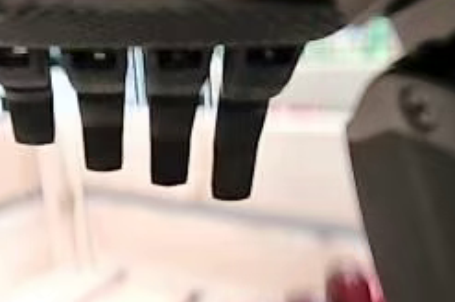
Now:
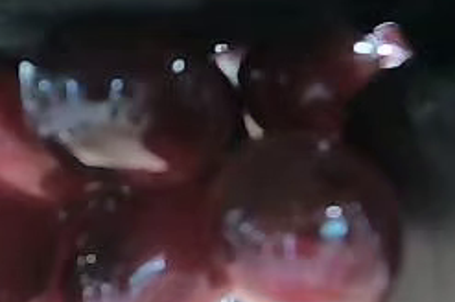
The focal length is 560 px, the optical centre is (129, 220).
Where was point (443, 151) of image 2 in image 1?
on the gripper
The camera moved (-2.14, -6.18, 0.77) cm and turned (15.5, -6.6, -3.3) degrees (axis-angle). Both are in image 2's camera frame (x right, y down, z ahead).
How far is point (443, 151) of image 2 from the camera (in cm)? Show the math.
In image 1: it moves with the camera, so can't triangulate
Depth by eye ≈ 6.0 cm
